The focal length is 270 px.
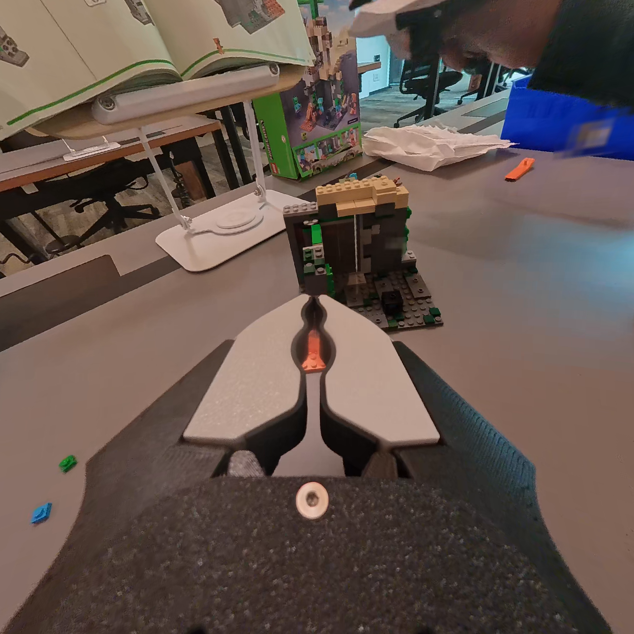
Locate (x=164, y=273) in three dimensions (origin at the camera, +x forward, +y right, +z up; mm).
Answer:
(353, -202, 58)

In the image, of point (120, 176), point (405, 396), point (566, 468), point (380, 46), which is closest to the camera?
point (405, 396)

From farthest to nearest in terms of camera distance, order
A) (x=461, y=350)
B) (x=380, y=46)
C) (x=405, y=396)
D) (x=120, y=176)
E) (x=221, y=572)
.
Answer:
(x=380, y=46) → (x=120, y=176) → (x=461, y=350) → (x=405, y=396) → (x=221, y=572)

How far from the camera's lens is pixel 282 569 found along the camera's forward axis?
4.1 cm

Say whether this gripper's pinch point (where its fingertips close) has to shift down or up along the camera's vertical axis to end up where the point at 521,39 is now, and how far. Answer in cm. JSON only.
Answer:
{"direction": "up", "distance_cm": 25.3}

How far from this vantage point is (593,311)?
22.7 centimetres

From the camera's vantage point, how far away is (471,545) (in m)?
0.044

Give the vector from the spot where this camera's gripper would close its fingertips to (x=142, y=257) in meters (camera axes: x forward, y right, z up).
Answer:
(0.247, -0.254, 0.079)

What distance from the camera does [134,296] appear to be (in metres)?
0.326

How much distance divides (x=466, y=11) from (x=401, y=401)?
1.143ft

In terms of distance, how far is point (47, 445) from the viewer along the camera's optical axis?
20.3 cm

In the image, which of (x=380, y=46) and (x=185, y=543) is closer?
(x=185, y=543)

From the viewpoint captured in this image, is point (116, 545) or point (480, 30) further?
point (480, 30)

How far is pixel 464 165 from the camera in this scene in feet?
1.578

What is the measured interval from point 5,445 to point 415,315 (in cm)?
34.8

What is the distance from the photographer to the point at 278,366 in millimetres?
84

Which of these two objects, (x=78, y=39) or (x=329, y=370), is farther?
(x=78, y=39)

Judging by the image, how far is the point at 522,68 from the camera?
0.911 feet

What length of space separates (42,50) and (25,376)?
28.5cm

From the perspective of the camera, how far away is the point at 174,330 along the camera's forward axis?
27.5cm

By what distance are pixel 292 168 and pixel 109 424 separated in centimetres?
49.5

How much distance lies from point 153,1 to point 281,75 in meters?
0.143

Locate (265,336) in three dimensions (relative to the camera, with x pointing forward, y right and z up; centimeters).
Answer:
(9.6, -1.9, -0.7)

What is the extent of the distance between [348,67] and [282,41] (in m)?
0.230

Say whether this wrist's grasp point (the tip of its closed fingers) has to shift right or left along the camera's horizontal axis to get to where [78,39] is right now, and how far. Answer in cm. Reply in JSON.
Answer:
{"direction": "left", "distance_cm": 20.2}

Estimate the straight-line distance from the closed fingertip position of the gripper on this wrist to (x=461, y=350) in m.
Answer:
0.144

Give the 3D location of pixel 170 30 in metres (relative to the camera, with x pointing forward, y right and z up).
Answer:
(0.268, -0.148, 0.289)
